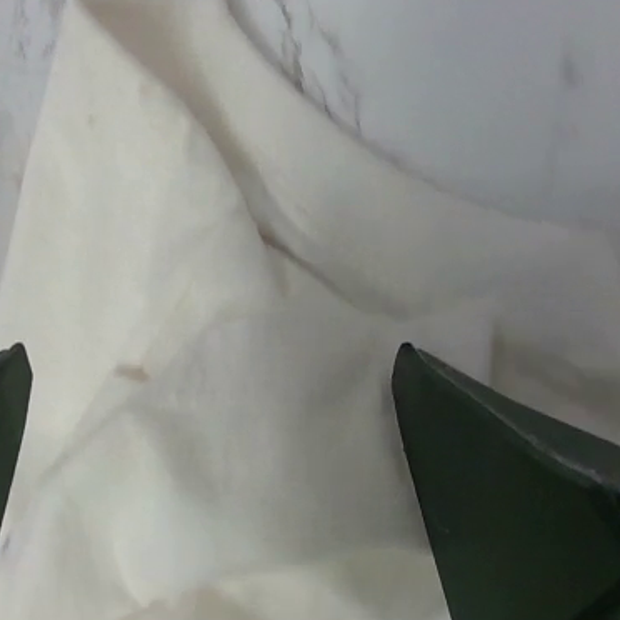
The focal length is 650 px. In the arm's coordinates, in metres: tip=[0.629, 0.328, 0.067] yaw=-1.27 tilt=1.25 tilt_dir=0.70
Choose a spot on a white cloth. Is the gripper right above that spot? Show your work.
White cloth: at (219, 279)
Where the gripper would land: (315, 368)
Error right in the image ~ -0.035 m
Error up in the image ~ 0.029 m
Image right, in the arm's axes = (cos(yaw), sin(yaw)) = (cos(-1.27), sin(-1.27)) = (0.296, -0.955)
Image up, in the arm's axes = (-sin(yaw), cos(yaw)) = (0.955, 0.296)
Move = error right * image right + error up * image up = -0.035 * (0.296, -0.955) + 0.029 * (0.955, 0.296) = (0.017, 0.042) m
Goal = tip + move = (0.629, 0.328) + (0.017, 0.042) = (0.646, 0.370) m
Distance to move = sqrt(0.017**2 + 0.042**2) = 0.045 m
Lined up (within 0.02 m)? 0.045 >= 0.02, so no
